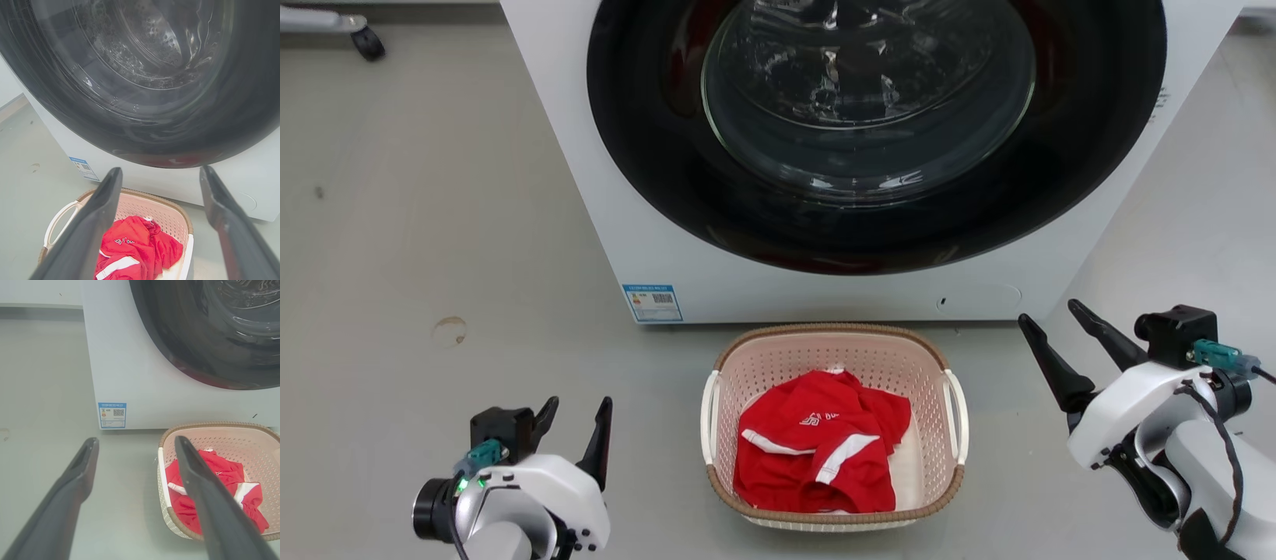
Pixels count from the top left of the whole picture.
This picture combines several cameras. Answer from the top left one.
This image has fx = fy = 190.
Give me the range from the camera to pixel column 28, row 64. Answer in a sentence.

Pixel column 28, row 64 appears at a camera distance of 31.8 cm.

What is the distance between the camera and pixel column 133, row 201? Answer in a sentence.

From the lens, pixel column 133, row 201 is about 45.1 cm away.

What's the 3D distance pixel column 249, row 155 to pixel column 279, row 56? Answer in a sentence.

Going straight from pixel column 249, row 155 to pixel column 279, row 56 covers 17.8 cm.

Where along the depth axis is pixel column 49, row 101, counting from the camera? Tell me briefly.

Pixel column 49, row 101 is at a depth of 34.8 cm.

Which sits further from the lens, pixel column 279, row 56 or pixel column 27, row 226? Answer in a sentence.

From the camera's viewpoint, the farther of pixel column 27, row 226 and pixel column 279, row 56 is pixel column 27, row 226.

